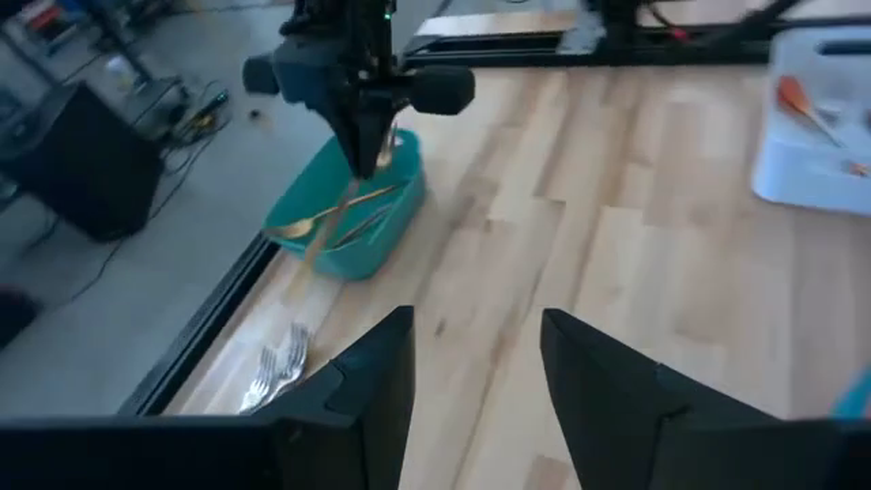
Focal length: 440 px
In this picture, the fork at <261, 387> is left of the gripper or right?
left

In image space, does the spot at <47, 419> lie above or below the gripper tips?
below

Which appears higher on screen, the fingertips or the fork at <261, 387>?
the fingertips

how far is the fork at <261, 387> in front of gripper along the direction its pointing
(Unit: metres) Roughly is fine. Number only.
0.30

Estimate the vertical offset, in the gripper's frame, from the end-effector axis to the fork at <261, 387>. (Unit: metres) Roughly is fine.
down: 0.25

